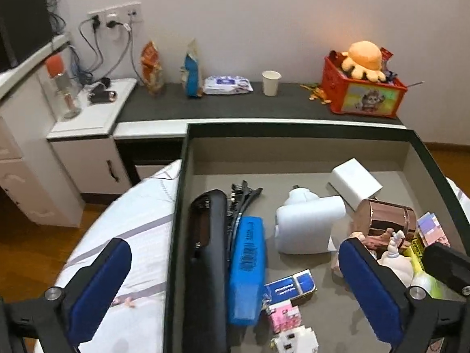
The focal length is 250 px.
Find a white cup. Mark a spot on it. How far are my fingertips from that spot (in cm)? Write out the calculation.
Where the fingertips would meet: at (232, 232), depth ~ 13.1 cm
White cup: at (271, 77), depth ~ 93.7 cm
Ahead = object depth - fingertip depth = 93.7 - 13.1 = 80.6 cm
Right of the fingertips ~ 15.3 cm
Down from the fingertips ~ -39.2 cm
Distance = sqrt(ahead**2 + right**2 + down**2) = sqrt(80.6**2 + 15.3**2 + (-39.2)**2) = 90.9 cm
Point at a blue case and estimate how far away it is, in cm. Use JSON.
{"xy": [249, 258], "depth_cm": 18.6}
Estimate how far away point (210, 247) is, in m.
0.186
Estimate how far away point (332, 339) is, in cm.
15.7
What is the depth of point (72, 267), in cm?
19.7
